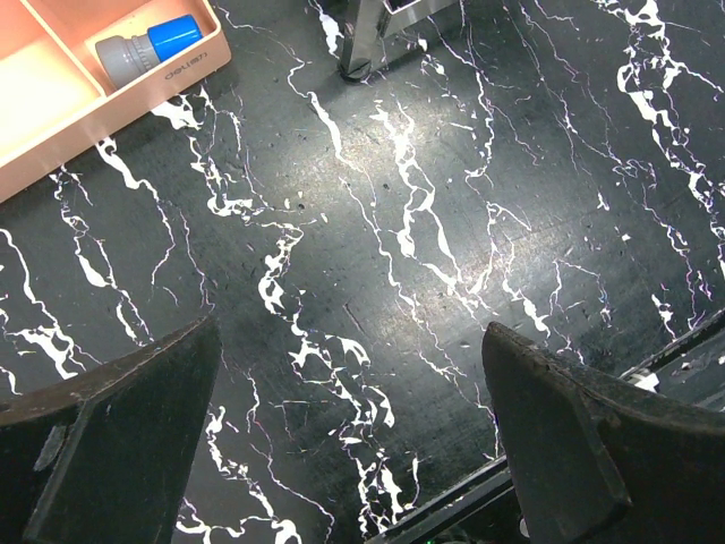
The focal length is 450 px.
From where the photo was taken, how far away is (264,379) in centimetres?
32.8

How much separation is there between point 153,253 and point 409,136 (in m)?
0.203

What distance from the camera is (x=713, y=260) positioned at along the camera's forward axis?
1.180 ft

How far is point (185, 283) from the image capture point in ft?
1.043

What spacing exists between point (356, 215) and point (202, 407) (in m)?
0.217

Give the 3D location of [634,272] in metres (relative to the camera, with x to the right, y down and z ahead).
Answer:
(0.225, -0.002, 0.353)

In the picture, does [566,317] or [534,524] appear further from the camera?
[566,317]

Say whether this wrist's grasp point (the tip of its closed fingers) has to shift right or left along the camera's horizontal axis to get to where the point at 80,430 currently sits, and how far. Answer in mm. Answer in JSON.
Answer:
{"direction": "left", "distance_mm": 45}

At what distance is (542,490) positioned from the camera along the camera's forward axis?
0.100m

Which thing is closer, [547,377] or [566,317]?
[547,377]

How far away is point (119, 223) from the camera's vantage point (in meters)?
0.311

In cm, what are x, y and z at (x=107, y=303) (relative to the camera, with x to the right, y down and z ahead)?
(-17.6, 2.0, 31.3)

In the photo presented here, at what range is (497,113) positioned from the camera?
1.096ft

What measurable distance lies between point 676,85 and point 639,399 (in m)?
0.376

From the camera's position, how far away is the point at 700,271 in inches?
14.14

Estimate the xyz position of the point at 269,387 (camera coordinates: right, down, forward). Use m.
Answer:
(-0.063, 0.083, 0.329)

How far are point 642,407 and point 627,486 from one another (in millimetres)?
15

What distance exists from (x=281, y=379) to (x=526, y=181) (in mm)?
238

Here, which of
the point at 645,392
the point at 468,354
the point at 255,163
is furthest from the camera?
the point at 468,354

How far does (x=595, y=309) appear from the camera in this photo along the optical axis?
1.154ft

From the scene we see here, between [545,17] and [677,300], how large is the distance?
24.8 cm

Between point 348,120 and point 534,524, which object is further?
point 348,120

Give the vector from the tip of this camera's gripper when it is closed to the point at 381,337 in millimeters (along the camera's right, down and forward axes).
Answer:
(22, 28, 186)

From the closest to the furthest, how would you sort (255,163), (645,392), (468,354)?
(645,392) → (255,163) → (468,354)

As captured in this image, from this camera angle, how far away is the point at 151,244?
0.314m

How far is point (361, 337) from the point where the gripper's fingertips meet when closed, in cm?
18.6

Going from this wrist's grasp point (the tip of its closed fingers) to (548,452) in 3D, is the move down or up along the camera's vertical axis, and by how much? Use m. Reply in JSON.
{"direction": "down", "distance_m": 0.020}
